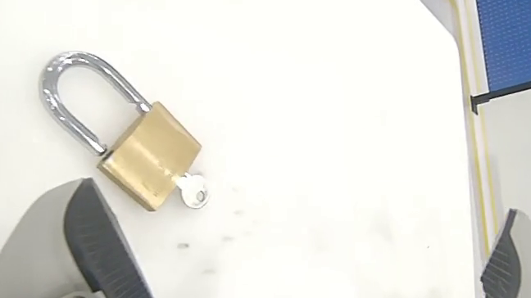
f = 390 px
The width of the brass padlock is 0.039 m.
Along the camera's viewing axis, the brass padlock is 0.194 m out.
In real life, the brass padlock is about 0.100 m long.
